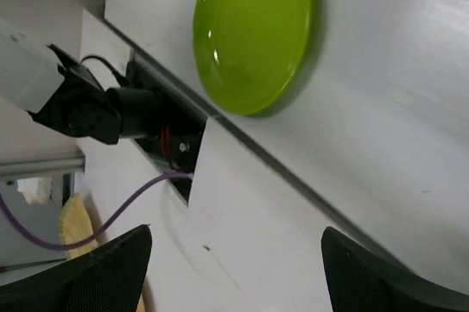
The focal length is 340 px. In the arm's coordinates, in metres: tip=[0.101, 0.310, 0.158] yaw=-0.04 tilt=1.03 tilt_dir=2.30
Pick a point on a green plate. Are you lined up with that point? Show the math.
Green plate: at (251, 29)
Spot straight below the gripper: (393, 191)
Offset right in the image: about -0.141 m
Offset up in the image: about 0.130 m
Image right, in the arm's axes = (cos(yaw), sin(yaw)) = (cos(-0.04), sin(-0.04)) = (0.999, -0.040)
Image up, in the arm's axes = (-sin(yaw), cos(yaw)) = (0.040, 0.999)
Move = offset right * image right + offset up * image up = -0.141 * (0.999, -0.040) + 0.130 * (0.040, 0.999) = (-0.136, 0.136) m
Target = tip + move = (0.101, 0.310) + (-0.136, 0.136) = (-0.035, 0.446) m
Length of the move = sqrt((-0.136)^2 + 0.136^2) = 0.192 m
Lined up (within 0.02 m)? 0.192 >= 0.02, so no
